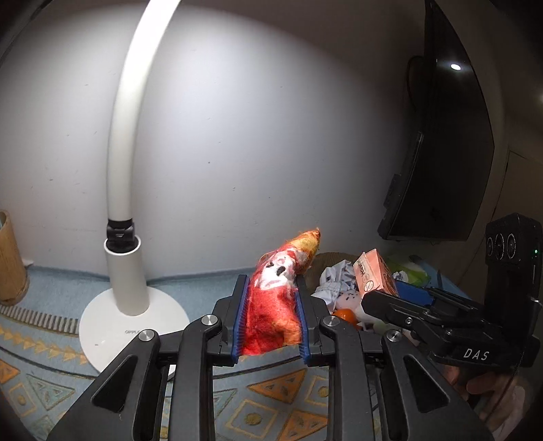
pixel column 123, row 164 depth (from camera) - 18.6cm.
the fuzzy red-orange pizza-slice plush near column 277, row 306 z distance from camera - 9.1cm.
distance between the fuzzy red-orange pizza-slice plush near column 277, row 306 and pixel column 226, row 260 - 34.4cm.
